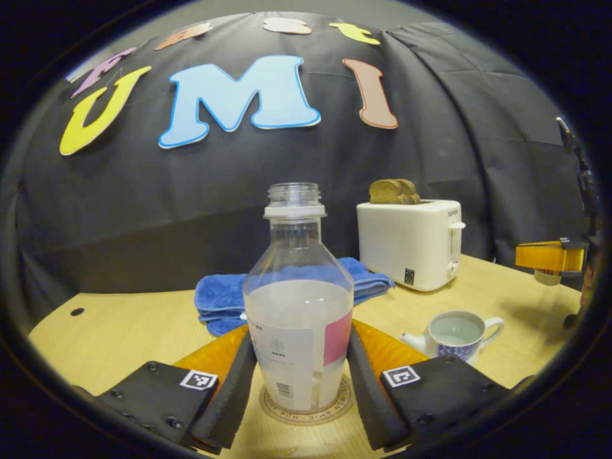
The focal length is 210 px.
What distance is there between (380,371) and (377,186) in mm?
381

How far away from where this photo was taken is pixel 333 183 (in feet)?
1.437

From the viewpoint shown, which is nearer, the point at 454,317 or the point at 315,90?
the point at 454,317

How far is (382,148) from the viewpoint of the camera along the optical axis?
459 mm

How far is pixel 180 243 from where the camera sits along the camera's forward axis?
37.5 cm

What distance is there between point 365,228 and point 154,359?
0.470 m

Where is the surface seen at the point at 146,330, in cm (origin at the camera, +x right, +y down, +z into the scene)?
(-28.0, 20.2, 23.2)

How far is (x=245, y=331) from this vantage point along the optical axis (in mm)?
117

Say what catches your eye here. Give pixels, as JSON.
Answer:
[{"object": "coaster", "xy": [307, 410]}, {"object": "upright water bottle", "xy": [298, 312]}]

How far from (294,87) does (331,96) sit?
0.099 meters

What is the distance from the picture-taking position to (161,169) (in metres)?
0.345

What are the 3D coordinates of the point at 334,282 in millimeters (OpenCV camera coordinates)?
(14, 28, 94)

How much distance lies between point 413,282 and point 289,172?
13.56 inches

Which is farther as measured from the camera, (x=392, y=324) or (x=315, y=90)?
(x=315, y=90)

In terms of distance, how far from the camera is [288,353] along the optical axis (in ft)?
0.273

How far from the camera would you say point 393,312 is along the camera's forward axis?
0.276 meters

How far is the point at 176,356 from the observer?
0.185 m

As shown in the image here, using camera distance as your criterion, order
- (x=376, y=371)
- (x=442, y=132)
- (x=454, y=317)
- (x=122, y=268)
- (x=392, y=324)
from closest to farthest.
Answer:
1. (x=376, y=371)
2. (x=454, y=317)
3. (x=392, y=324)
4. (x=122, y=268)
5. (x=442, y=132)
